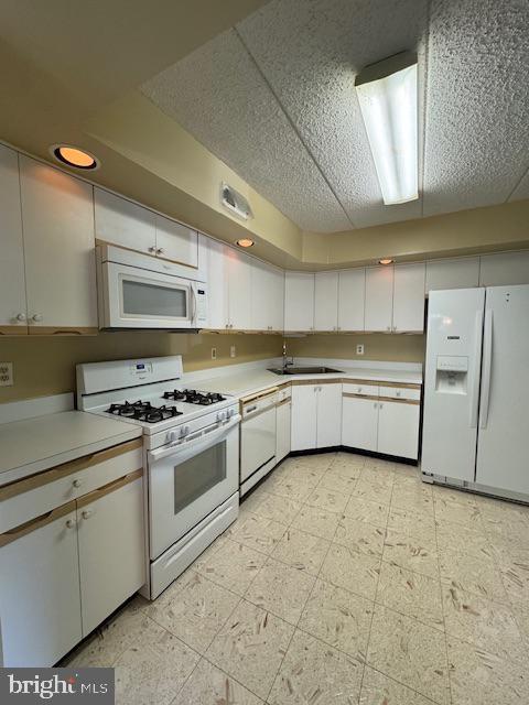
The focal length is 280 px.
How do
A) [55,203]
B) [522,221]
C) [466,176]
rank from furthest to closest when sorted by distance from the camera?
[522,221], [466,176], [55,203]

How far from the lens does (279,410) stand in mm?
2777

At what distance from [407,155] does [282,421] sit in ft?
7.60

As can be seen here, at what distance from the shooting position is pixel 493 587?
1565mm

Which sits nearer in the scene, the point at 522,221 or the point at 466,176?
the point at 466,176

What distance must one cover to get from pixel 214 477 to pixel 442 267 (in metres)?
2.97

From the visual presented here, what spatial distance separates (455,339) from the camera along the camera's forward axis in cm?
248

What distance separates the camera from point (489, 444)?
240cm

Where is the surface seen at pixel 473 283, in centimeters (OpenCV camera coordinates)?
(208, -68, 279)

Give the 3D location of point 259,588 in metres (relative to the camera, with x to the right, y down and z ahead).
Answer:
(-0.03, 1.31, 1.55)

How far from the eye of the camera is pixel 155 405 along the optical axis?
73.2 inches

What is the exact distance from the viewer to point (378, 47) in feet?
3.50

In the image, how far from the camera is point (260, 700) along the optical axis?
3.55 ft

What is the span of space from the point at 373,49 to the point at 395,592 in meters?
2.53

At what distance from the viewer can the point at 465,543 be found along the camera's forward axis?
189 centimetres

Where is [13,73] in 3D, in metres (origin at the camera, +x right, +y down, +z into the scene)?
(-0.78, -0.87, 0.88)

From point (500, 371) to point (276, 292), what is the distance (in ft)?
7.27

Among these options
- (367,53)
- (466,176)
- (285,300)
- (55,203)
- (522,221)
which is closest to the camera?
(367,53)

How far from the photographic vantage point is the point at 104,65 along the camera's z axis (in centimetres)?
89

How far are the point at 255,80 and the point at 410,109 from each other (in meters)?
0.74

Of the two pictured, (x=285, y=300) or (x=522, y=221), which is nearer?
(x=522, y=221)

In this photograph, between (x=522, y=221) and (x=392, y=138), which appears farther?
(x=522, y=221)

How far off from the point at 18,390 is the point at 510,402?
3.45m
